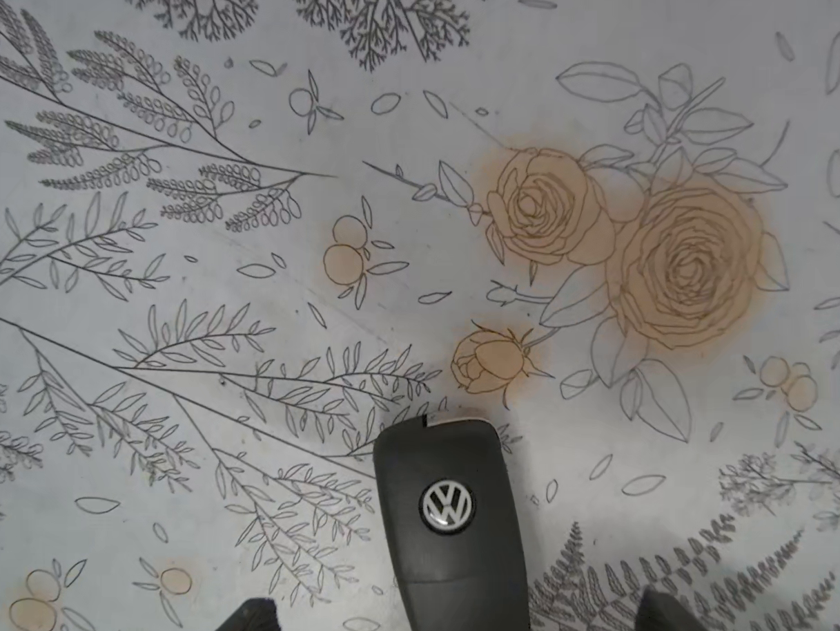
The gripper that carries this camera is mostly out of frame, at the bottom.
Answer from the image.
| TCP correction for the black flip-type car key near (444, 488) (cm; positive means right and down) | (-0.1, -0.9) |
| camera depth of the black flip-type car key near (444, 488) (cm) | 11.3 |
